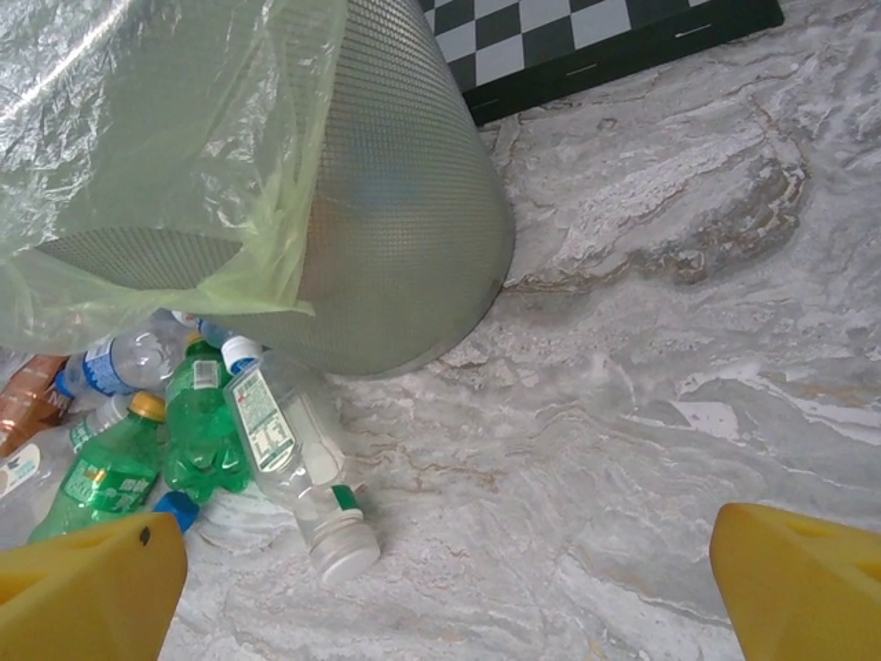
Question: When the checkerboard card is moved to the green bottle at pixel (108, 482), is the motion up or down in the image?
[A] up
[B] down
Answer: [B]

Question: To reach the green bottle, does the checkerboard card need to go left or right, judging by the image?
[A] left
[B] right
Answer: [A]

